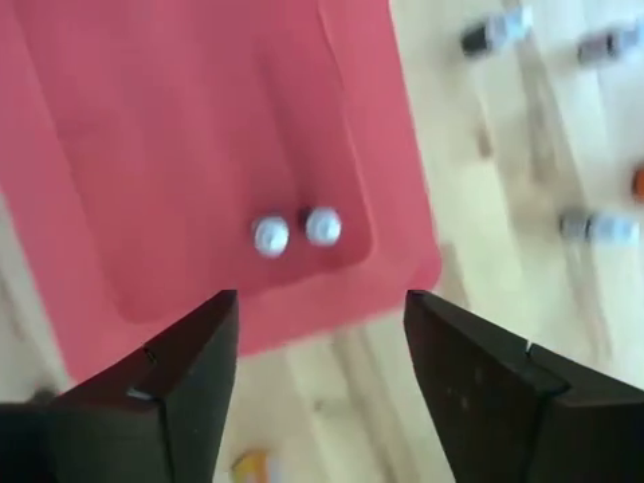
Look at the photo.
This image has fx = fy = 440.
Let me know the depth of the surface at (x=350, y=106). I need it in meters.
0.271 m

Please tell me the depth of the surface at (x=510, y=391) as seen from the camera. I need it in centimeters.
6.7 cm

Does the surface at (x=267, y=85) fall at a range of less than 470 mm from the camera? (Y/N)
Y

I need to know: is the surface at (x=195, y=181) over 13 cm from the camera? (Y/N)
Y

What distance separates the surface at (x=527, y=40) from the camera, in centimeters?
29.6 cm

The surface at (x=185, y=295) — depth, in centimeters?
26.1 cm

